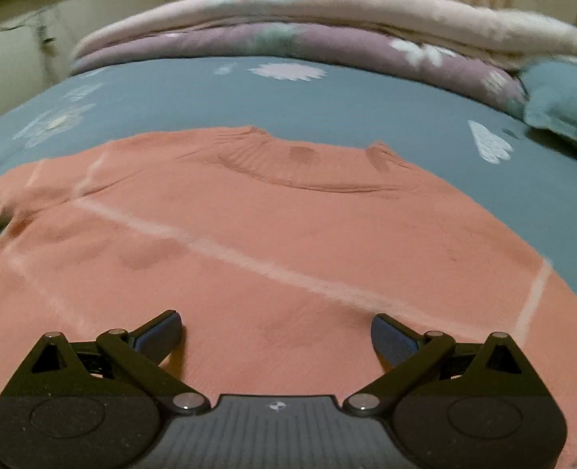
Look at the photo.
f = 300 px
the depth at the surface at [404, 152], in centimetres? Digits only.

30.0

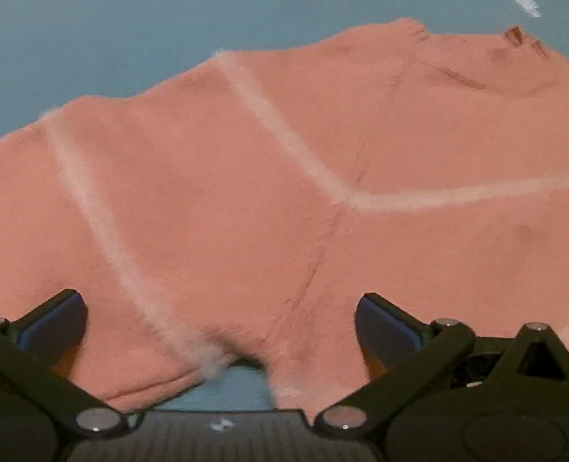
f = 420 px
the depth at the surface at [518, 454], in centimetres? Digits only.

5.1

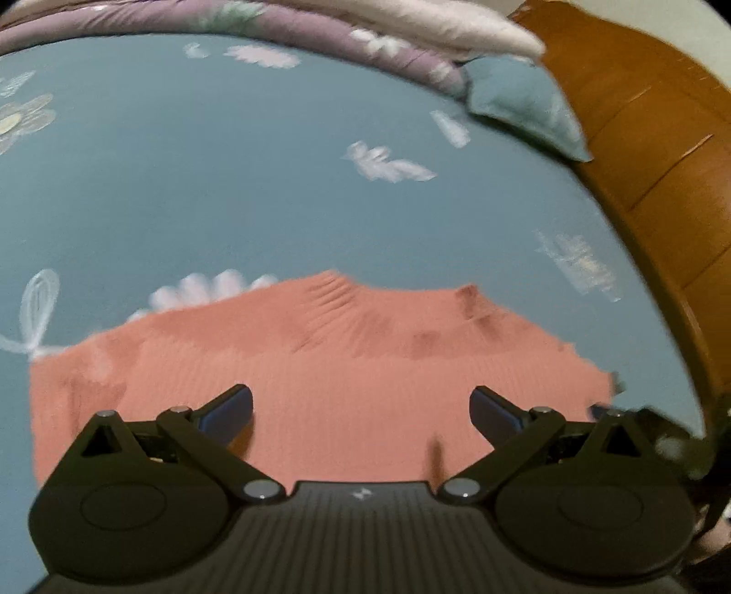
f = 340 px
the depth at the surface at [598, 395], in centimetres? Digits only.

29.0

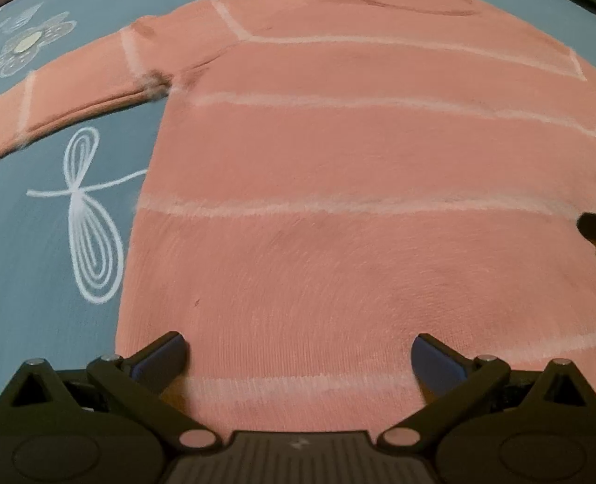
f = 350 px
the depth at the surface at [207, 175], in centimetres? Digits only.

18.5

